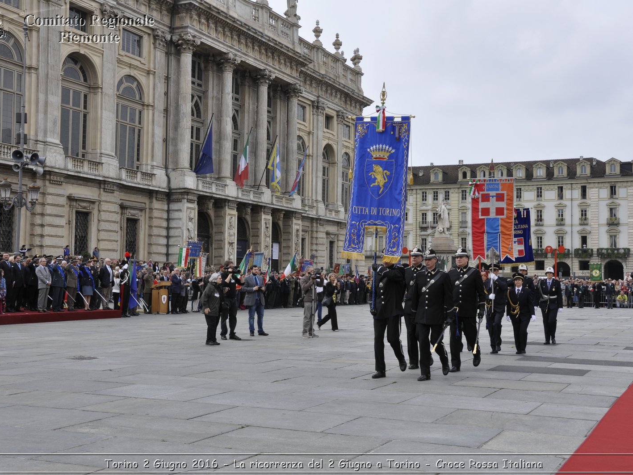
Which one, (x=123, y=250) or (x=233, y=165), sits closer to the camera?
(x=123, y=250)

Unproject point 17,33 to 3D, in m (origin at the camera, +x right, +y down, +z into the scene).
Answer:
(-12.98, -8.87, 31.88)

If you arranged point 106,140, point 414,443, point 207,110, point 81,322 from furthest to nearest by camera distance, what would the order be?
point 207,110, point 106,140, point 81,322, point 414,443

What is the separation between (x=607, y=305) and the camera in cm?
4960

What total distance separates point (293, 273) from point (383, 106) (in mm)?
21733

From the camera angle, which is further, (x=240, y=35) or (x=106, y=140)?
(x=240, y=35)

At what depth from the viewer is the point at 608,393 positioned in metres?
10.0

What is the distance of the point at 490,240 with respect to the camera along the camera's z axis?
26808 millimetres

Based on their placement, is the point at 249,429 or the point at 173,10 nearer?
the point at 249,429

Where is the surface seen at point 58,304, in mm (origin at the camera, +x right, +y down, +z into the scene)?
(-8664, 2267, 24657)

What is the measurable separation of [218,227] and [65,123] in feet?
40.1

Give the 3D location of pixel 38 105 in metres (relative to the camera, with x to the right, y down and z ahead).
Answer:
(-12.39, -5.90, 32.73)

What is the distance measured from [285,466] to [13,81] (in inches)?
1206

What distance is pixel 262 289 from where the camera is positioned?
19.6 metres

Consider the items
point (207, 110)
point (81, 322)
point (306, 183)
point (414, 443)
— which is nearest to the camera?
point (414, 443)

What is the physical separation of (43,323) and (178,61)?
22945 mm

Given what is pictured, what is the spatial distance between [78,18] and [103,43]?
1.70 m

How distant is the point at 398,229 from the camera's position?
18.1 m

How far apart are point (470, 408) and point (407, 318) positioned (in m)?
3.57

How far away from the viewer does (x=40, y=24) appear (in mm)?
32477

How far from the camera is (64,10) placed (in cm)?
3375

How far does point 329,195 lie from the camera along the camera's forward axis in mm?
61429

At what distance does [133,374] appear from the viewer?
11.3 meters
